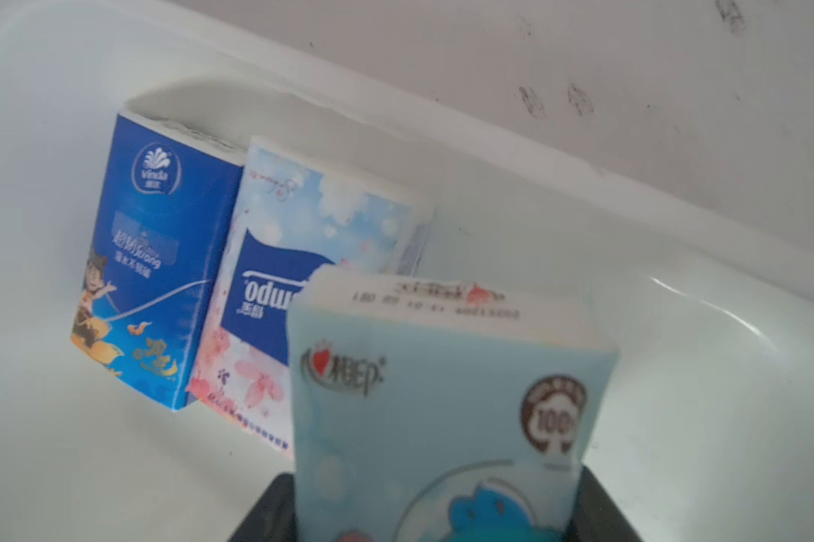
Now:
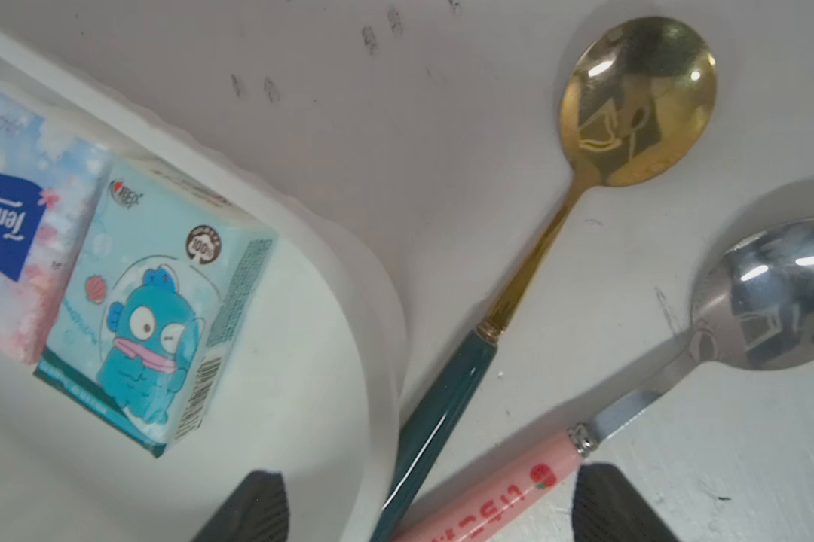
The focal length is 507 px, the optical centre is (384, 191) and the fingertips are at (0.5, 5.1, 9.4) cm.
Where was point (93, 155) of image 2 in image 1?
[390, 213]
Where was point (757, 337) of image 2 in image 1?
out of view
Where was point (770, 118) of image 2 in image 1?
out of view
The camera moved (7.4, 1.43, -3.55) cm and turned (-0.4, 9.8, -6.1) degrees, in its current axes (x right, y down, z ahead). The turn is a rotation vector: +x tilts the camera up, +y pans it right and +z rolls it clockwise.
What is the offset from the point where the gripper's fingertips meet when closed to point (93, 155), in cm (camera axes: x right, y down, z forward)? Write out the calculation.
Match in image 1: (390, 213)
Lens distortion: small
With the camera's turn undone = (390, 213) rotated by (0.4, -9.8, 6.1) degrees = (301, 206)
Disparity in x = 301 - 93 = 208 px
Pixels from centre = 301 - 384 = -83 px
Depth = (focal length * move right - pixels from centre * move ahead) / disparity = (507 * 7.4 - (-83) * (-3.55)) / 208 = (3751.8 - 294.65) / 208 = 3457.15 / 208 = 16.6 cm
Right of the camera = (x - centre x) * depth / focal length = (93 - 384) * 16.6 / 507 = -9.5 cm
Down from the camera = (y - centre y) * depth / focal length = (155 - 191) * 16.6 / 507 = -1.2 cm
From the fingertips = (right, down, depth) - fingertips = (-9.5, -1.2, 16.6) - (0.5, 5.1, 9.4) = (-10.0, -6.3, 7.2) cm
Between the fingers? no
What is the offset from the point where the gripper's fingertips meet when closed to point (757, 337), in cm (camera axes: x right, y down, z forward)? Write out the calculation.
Match in image 1: out of view, so can't triangulate
Depth by eye: about 14.4 cm
Right of the camera: about 10.6 cm
Down from the camera: about 3.9 cm
From the fingertips = (right, down, depth) - fingertips = (10.6, 3.9, 14.4) - (0.5, 5.1, 9.4) = (10.1, -1.2, 5.0) cm
Between the fingers? no
